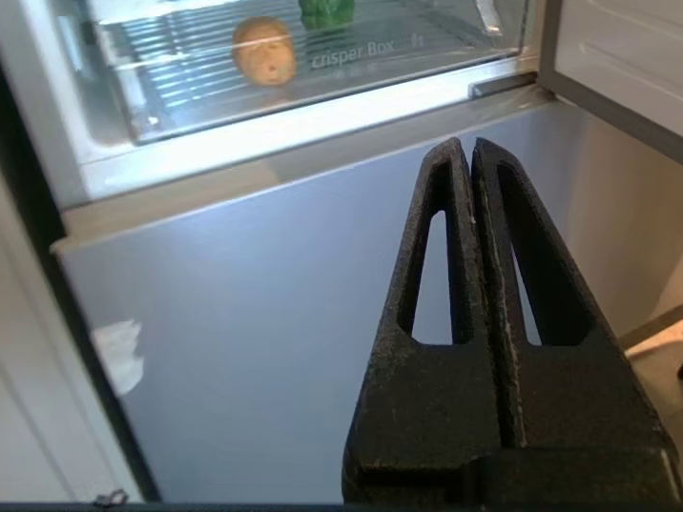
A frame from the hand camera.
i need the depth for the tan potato approximately 62 cm
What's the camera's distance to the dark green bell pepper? approximately 64 cm
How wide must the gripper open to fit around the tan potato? approximately 6 cm
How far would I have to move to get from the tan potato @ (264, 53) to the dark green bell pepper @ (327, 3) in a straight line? approximately 8 cm
